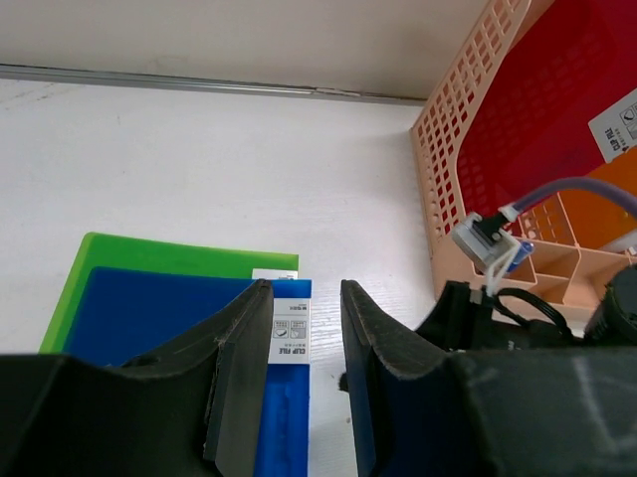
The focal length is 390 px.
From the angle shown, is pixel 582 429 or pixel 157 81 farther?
pixel 157 81

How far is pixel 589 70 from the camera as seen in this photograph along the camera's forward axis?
0.382 metres

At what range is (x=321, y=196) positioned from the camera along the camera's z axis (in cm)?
54.5

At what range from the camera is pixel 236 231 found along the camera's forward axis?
1.589ft

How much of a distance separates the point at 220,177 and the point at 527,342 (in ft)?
1.340

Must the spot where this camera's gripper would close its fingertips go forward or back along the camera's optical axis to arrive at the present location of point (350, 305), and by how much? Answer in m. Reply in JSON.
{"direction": "back", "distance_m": 0.038}

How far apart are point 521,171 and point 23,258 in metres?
0.552

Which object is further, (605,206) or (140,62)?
(140,62)

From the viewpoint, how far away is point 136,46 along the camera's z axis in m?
0.551

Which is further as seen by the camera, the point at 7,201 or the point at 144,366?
the point at 7,201

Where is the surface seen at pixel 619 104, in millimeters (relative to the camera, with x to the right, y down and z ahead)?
(276, -129, 357)

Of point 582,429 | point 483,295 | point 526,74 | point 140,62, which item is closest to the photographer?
point 582,429

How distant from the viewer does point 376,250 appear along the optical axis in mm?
521

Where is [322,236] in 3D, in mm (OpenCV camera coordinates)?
(2, -11, 512)

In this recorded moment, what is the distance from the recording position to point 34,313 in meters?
0.383

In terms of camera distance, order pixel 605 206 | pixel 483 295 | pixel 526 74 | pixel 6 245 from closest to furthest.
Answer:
pixel 483 295 < pixel 6 245 < pixel 526 74 < pixel 605 206

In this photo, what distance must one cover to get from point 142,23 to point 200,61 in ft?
0.297

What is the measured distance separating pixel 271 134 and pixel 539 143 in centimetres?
35.6

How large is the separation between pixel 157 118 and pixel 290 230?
0.827 feet

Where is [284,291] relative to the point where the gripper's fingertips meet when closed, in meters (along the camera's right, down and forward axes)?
(-0.036, 0.037, 0.290)

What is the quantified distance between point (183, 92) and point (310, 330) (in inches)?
15.97

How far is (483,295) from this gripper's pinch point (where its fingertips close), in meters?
0.161

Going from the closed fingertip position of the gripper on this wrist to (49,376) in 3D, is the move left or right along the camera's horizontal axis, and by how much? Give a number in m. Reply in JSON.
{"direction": "left", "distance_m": 0.017}

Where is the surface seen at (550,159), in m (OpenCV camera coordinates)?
(0.244, -0.090, 0.410)

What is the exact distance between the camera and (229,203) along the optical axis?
1.648 feet

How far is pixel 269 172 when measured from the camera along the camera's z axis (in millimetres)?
543

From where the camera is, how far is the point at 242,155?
548 mm
